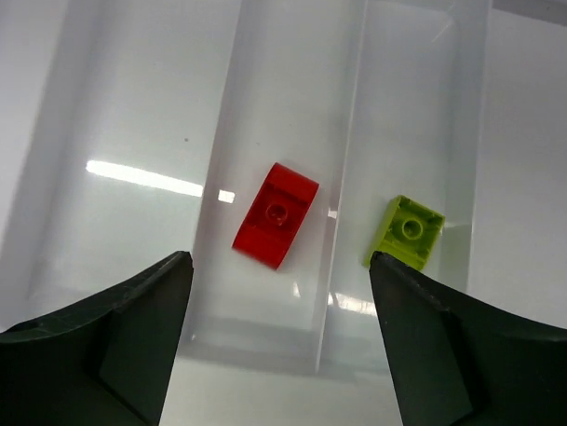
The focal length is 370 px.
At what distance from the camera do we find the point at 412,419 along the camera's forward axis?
0.332 ft

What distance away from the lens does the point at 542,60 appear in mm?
271

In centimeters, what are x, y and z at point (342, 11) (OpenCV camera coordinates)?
(4.2, -14.5, 26.2)

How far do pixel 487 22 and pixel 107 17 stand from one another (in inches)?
10.02

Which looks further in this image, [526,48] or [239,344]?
[526,48]

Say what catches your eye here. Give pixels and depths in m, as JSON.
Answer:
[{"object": "lime brick", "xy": [408, 230], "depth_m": 0.227}, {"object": "red brick", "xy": [276, 214], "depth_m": 0.221}]

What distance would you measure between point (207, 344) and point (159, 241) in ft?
0.234

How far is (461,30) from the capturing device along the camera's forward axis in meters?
0.251

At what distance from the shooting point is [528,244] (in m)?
0.252

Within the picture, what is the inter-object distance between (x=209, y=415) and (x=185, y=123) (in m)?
0.187

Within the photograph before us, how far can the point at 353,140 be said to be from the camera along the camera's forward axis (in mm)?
250

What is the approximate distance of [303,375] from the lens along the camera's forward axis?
0.761ft

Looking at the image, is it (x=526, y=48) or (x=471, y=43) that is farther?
(x=526, y=48)

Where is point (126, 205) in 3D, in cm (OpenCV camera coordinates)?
(-10.2, -0.5, 23.7)

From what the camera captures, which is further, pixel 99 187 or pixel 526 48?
pixel 526 48

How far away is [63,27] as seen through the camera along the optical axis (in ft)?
0.818

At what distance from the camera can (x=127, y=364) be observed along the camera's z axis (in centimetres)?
9.1

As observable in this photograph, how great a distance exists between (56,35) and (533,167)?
34.7 centimetres
